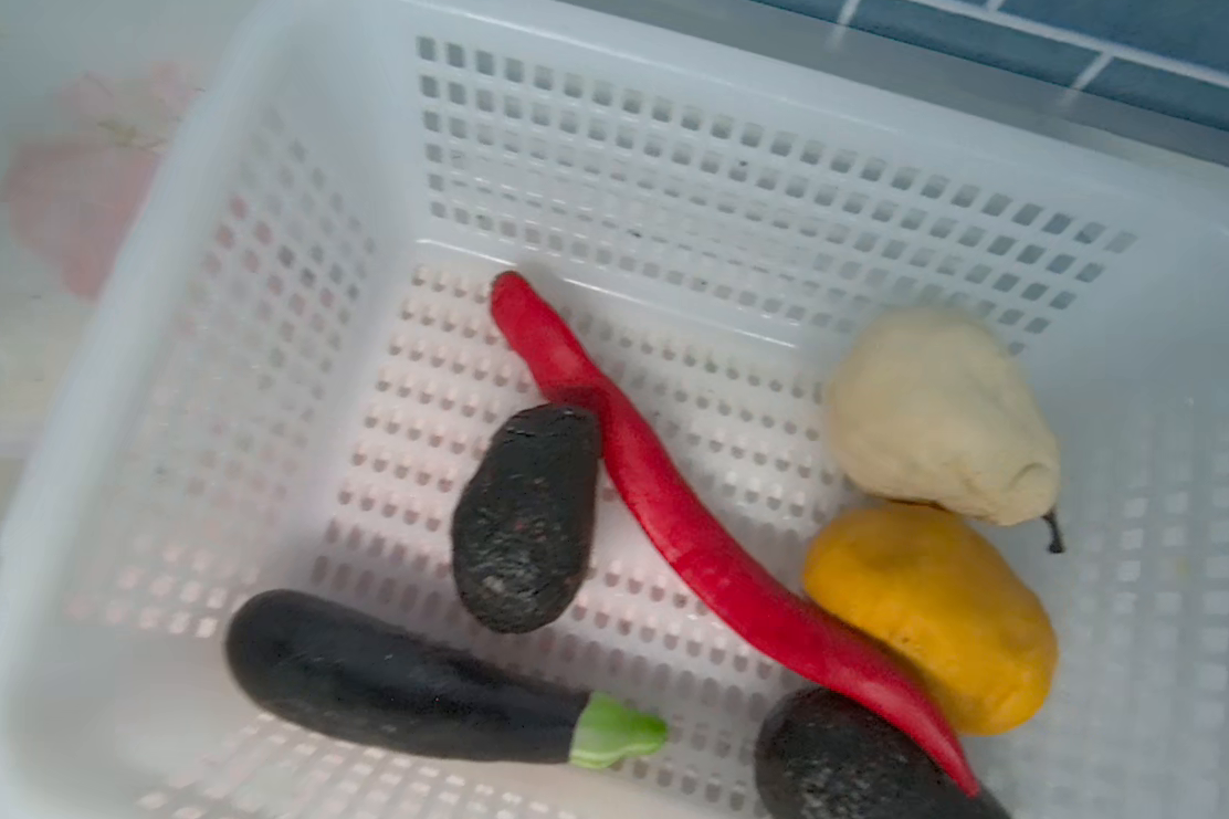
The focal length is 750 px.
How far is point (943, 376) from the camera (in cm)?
25.4
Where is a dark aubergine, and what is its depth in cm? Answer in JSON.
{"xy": [397, 685], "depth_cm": 25.8}
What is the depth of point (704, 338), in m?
0.333
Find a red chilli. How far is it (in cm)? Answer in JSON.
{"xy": [684, 525], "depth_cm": 27.4}
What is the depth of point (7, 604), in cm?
20.1
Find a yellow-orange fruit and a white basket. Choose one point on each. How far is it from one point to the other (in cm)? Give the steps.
Yellow-orange fruit: pixel (930, 616), depth ~ 23.5 cm
White basket: pixel (633, 58), depth ~ 24.3 cm
Gap across the image ~ 19.1 cm
Depth gap = 24.3 - 23.5 = 0.8 cm
Total distance = sqrt(gap across the image**2 + depth gap**2) = sqrt(19.1**2 + 0.8**2) = 19.1 cm
